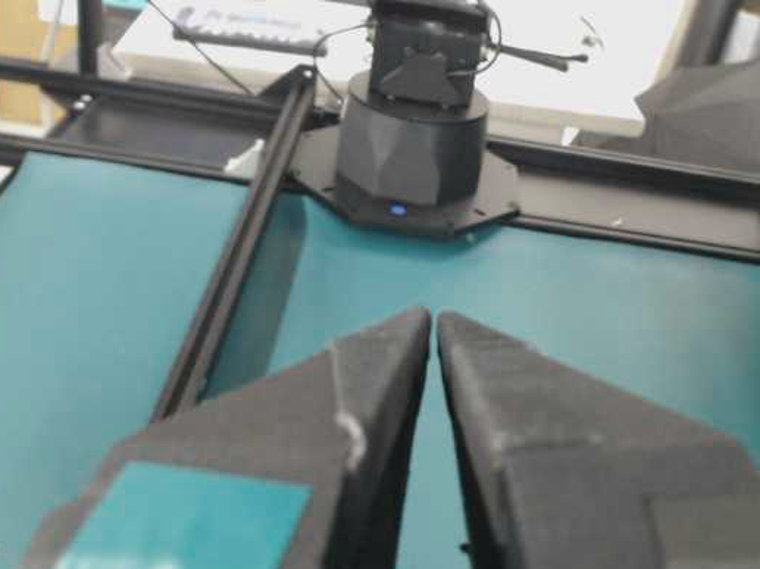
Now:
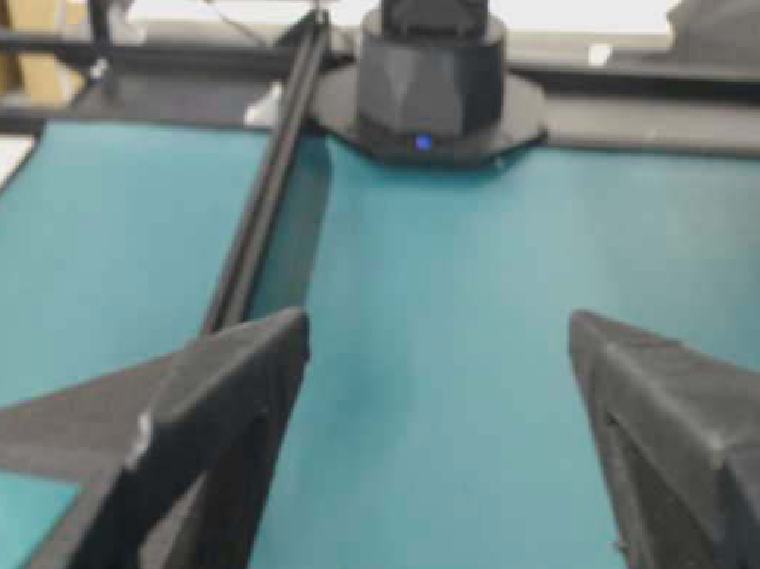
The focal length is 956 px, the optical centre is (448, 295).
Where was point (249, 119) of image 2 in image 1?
[229, 169]
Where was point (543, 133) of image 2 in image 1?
[514, 210]
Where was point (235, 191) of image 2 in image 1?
[209, 240]
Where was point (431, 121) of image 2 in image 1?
[408, 190]
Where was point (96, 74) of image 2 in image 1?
[79, 107]
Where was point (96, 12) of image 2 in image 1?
[86, 47]
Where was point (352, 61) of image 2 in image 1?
[335, 120]
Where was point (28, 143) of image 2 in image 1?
[6, 173]
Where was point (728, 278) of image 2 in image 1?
[681, 371]
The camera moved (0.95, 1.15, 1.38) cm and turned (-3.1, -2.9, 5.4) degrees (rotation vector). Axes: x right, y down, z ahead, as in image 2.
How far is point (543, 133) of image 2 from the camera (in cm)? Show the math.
Match in image 1: (514, 210)
Lens distortion: small
Corrected for the turn = (514, 210) rotated by (3.1, 2.9, -5.4) degrees = (553, 149)
Disparity in y = 149 - 133 = 16 px
Pixels from centre = 149 - 295 = -146 px
Depth = (focal length * move down - pixels from centre * move ahead) / disparity = (956 * 1.15 - (-146) * 1.38) / 16 = (1099.4 - (-201.48)) / 16 = 1300.88 / 16 = 81.3 cm
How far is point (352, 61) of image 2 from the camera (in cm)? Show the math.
Match in image 1: (335, 120)
Lens distortion: small
Corrected for the turn = (335, 120) rotated by (3.1, 2.9, -5.4) degrees = (364, 76)
Disparity in y = 76 - 61 = 15 px
Pixels from centre = 76 - 295 = -219 px
Depth = (focal length * move down - pixels from centre * move ahead) / disparity = (956 * 1.15 - (-219) * 1.38) / 15 = (1099.4 - (-302.22)) / 15 = 1401.62 / 15 = 93.4 cm
